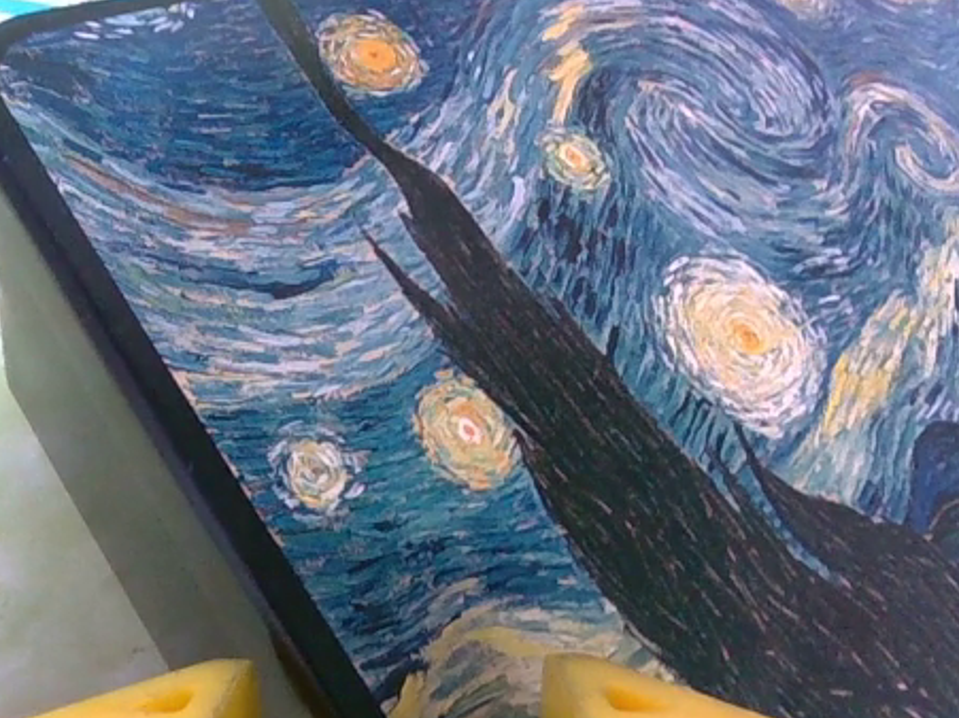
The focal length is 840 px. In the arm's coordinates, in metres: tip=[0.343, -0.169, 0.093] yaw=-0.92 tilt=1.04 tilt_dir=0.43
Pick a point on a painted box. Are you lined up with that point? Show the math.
Painted box: pixel (577, 283)
Where the gripper would land if lowered vertically: (394, 649)
Gap right in the picture ~ 0.027 m
Gap up in the picture ~ 0.054 m
Picture right, in the arm's axes = (cos(yaw), sin(yaw)) = (cos(-0.92), sin(-0.92)) = (0.606, -0.796)
Picture up, in the arm's axes = (-sin(yaw), cos(yaw)) = (0.796, 0.606)
Move = gap right * picture right + gap up * picture up = 0.027 * (0.606, -0.796) + 0.054 * (0.796, 0.606) = (0.059, 0.011) m
New position = tip + move = (0.343, -0.169) + (0.059, 0.011) = (0.402, -0.158) m
Distance to move = sqrt(0.059**2 + 0.011**2) = 0.060 m
Lined up (within 0.02 m)? 0.060 >= 0.02, so no
